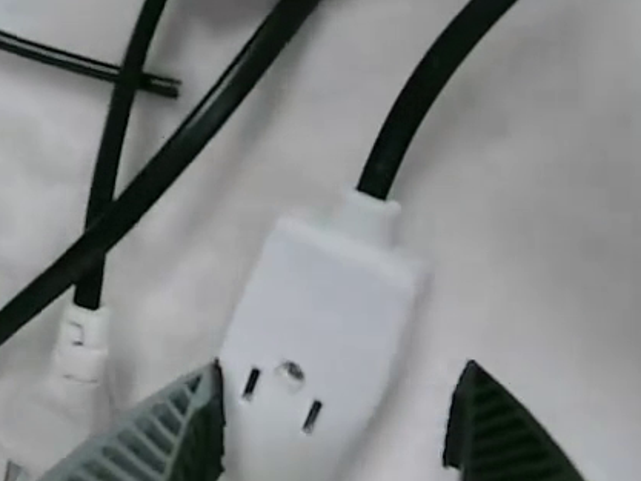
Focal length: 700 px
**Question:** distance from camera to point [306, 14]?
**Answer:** roughly 4.3 inches

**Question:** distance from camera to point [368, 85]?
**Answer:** roughly 4.5 inches

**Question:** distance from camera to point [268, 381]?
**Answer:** roughly 4.6 inches

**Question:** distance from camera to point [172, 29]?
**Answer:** roughly 4.3 inches

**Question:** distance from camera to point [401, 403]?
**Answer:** roughly 5.3 inches

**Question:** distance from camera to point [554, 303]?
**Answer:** roughly 5.1 inches

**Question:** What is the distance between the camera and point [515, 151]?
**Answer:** roughly 4.7 inches

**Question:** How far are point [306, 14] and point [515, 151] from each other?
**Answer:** roughly 1.6 inches

